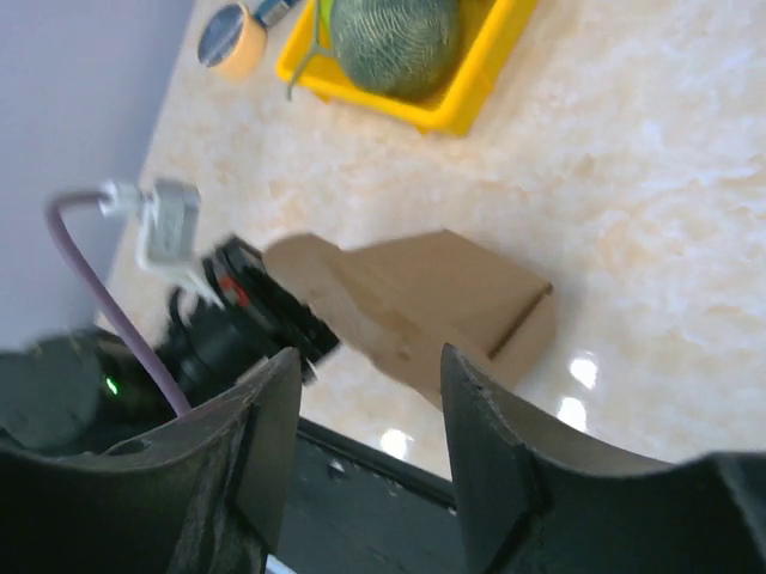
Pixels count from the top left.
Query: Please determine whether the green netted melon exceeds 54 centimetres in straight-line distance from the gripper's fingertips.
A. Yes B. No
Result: B
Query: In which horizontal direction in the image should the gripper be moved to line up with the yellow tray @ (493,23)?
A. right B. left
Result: A
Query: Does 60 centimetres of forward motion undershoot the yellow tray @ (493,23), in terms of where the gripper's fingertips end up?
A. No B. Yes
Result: A
